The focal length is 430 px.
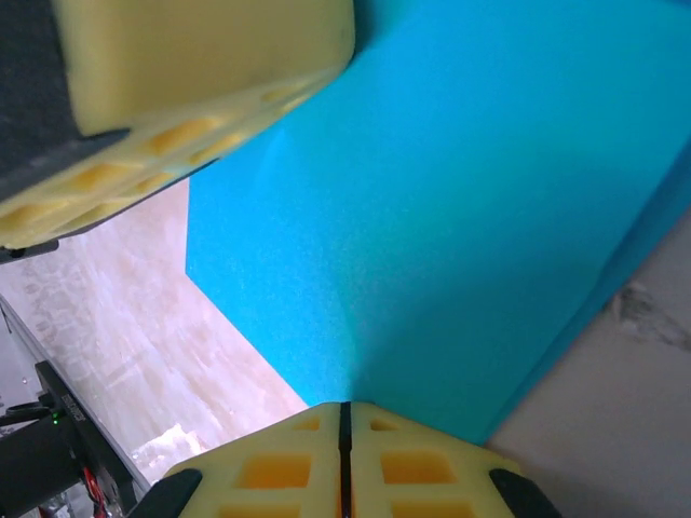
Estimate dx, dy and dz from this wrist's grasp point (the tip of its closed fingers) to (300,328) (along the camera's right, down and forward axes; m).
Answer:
(-0.011, -0.020, 0.005)

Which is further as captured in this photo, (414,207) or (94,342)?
(94,342)

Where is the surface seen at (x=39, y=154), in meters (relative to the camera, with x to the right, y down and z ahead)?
(-0.027, -0.010, 0.037)

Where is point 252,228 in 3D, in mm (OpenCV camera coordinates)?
(-22, -8, 100)

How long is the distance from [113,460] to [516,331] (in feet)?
1.115

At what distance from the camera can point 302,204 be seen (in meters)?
0.086

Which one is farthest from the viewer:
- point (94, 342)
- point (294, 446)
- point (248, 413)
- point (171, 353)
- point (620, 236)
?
point (94, 342)

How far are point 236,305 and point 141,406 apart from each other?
0.459ft

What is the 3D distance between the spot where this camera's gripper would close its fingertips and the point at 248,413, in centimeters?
5.0

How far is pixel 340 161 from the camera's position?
0.075 m

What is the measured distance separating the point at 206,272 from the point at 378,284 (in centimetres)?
6.5

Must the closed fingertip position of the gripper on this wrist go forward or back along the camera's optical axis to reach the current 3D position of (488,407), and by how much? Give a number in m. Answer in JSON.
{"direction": "back", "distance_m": 0.024}

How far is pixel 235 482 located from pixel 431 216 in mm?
49

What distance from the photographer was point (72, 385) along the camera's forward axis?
1.162 ft

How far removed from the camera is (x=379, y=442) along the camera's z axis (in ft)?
0.234

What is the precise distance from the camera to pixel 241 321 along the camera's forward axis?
117mm

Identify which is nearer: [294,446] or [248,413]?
[294,446]

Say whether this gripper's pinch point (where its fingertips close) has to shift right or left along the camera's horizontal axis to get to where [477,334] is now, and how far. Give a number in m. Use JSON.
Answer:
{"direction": "right", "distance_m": 0.020}

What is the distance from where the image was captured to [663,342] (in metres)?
0.049

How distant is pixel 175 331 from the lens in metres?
0.154

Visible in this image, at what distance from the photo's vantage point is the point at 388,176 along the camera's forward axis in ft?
0.227

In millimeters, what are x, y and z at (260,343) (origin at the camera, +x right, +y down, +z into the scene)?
(-23, 21, 114)

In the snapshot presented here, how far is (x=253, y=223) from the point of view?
0.327 feet

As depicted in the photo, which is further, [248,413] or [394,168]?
[248,413]

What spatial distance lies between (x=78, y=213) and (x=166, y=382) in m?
0.133

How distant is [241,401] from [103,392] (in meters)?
0.194

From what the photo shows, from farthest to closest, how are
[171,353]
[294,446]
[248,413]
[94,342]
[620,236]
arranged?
[94,342] → [171,353] → [248,413] → [294,446] → [620,236]
